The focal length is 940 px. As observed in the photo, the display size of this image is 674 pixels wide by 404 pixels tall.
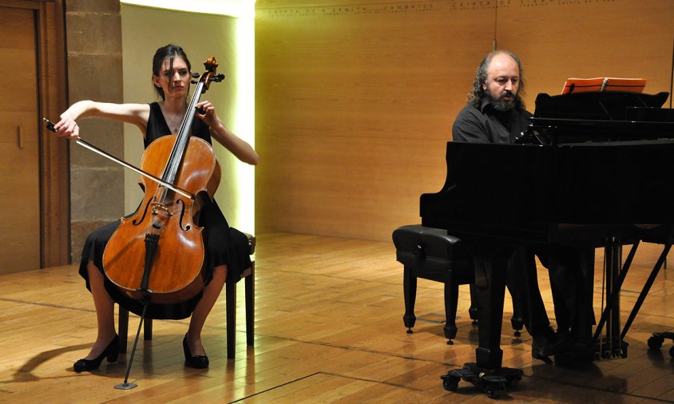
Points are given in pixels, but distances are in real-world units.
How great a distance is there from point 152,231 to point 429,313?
192cm

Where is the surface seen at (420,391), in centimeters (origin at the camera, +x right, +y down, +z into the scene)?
(31, 70, 347)

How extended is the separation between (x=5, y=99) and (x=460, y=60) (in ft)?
10.8

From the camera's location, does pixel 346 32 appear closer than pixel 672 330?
No

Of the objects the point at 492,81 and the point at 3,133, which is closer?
the point at 492,81

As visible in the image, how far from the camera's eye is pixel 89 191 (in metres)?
6.29

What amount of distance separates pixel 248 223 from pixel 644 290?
478cm

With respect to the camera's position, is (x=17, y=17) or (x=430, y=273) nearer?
(x=430, y=273)

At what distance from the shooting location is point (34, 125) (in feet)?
20.1

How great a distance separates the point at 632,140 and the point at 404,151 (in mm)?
3898

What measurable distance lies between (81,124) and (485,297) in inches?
148

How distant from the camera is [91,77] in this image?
6230mm

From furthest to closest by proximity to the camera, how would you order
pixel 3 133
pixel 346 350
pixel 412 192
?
pixel 412 192, pixel 3 133, pixel 346 350

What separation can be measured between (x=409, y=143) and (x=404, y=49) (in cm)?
75

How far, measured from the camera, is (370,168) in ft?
25.3

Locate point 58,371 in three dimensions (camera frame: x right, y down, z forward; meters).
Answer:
(-1.10, 0.67, 3.70)

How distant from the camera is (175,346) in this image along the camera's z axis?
13.6ft

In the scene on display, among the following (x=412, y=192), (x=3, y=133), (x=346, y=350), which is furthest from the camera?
(x=412, y=192)

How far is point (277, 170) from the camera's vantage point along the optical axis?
8.26m

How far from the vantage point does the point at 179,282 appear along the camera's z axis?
3430 millimetres

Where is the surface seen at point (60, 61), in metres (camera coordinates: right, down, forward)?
(-1.82, -0.92, 6.17)

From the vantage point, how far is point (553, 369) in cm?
381

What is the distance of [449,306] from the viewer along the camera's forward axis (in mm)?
4223
